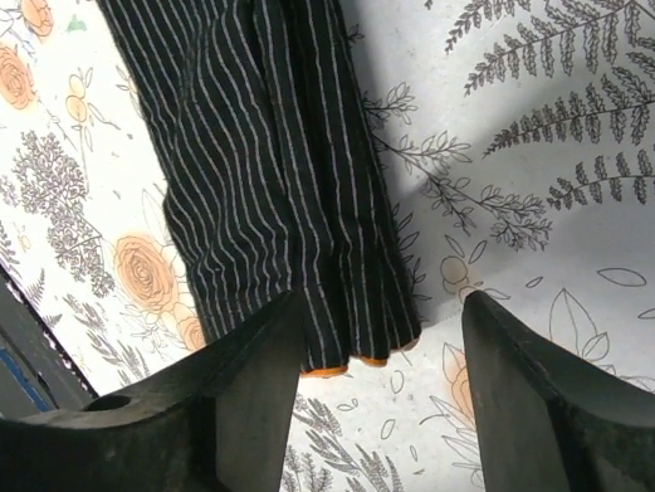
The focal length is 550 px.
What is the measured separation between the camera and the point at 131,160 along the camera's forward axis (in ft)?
0.77

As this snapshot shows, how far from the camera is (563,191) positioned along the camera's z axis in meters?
0.14

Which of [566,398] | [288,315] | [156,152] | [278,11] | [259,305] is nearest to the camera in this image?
[566,398]

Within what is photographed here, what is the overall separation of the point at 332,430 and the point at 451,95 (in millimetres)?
150

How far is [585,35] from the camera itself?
0.13 metres

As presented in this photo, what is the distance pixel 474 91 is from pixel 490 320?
67 mm

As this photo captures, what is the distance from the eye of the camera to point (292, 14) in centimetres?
15.0

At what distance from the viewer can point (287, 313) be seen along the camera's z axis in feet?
0.42

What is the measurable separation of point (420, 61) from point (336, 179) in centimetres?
4.1

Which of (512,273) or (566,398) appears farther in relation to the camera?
(512,273)

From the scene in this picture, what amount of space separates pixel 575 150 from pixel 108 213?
0.670 feet

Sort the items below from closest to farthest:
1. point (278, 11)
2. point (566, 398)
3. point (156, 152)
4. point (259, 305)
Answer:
point (566, 398) < point (278, 11) < point (259, 305) < point (156, 152)

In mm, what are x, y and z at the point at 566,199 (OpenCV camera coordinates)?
(65, -13, 143)

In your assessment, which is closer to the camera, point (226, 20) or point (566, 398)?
point (566, 398)

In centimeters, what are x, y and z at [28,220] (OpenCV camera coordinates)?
(-15.4, -1.3, 29.8)

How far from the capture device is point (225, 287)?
0.626 ft

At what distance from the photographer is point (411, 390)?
0.656 feet

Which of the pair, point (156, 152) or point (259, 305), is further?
point (156, 152)

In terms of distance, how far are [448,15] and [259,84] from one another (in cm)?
5.7

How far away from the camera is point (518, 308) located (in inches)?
6.43

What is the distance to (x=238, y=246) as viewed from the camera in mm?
183

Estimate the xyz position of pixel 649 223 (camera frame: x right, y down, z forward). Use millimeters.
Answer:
(84, -6, 133)
